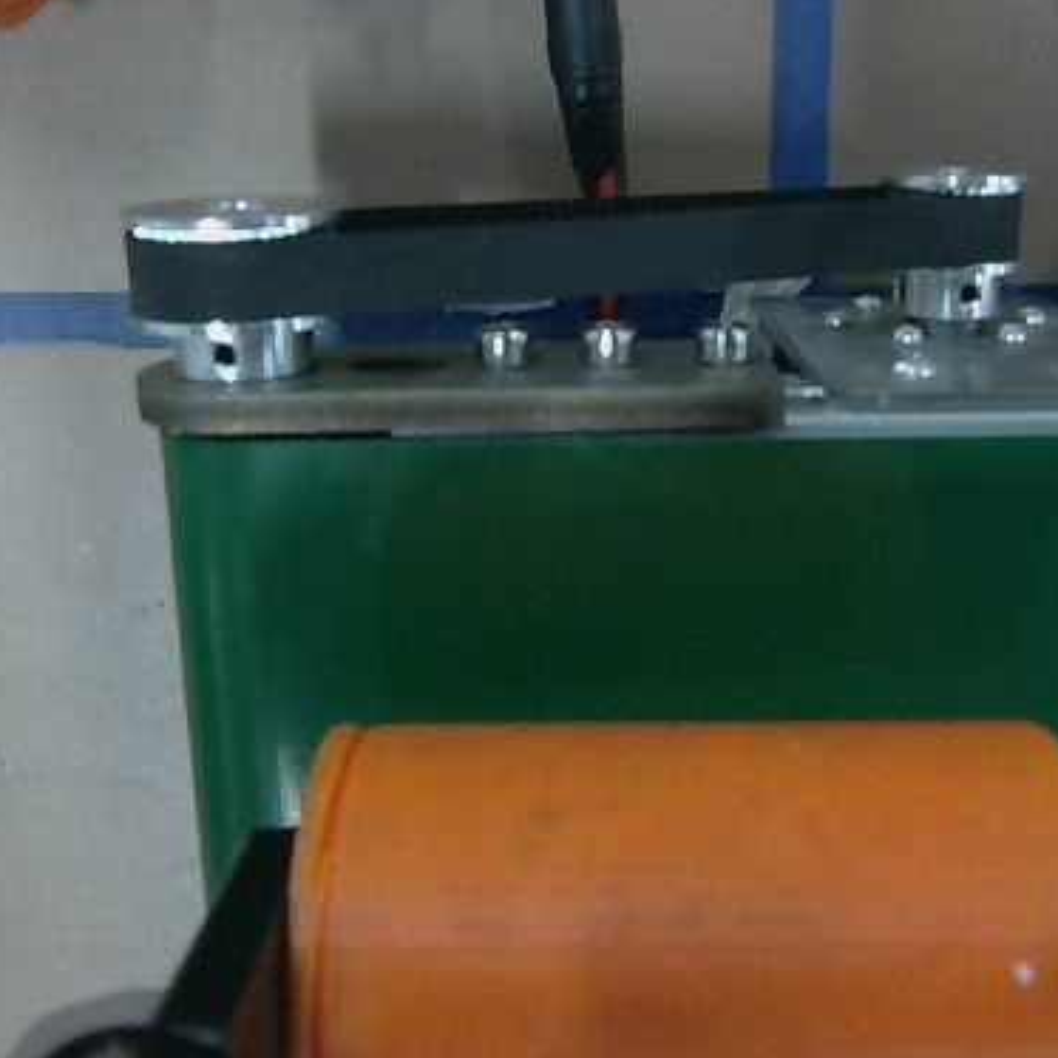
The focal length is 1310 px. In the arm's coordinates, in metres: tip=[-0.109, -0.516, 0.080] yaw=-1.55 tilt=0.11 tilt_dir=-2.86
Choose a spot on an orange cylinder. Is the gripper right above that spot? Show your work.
Orange cylinder: at (702, 877)
Going straight down, the gripper lands at: (636, 590)
Error right in the picture ≈ -0.002 m
Error up in the picture ≈ 0.019 m (measured parallel to the ground, though from here the point appears below the landing spot)
Picture right, in the arm's axes = (cos(yaw), sin(yaw)) = (cos(-1.55), sin(-1.55)) = (0.021, -1.000)
Picture up, in the arm's axes = (-sin(yaw), cos(yaw)) = (1.000, 0.021)
Move = error right × picture right + error up × picture up = -0.002 × (0.021, -1.000) + 0.019 × (1.000, 0.021) = (0.019, 0.002) m
Goal = tip + move = (-0.109, -0.516) + (0.019, 0.002) = (-0.090, -0.514) m
Length of the move = √(0.019² + 0.002²) = 0.019 m
Lined up (within 0.02 m)? 0.019 < 0.02, so yes
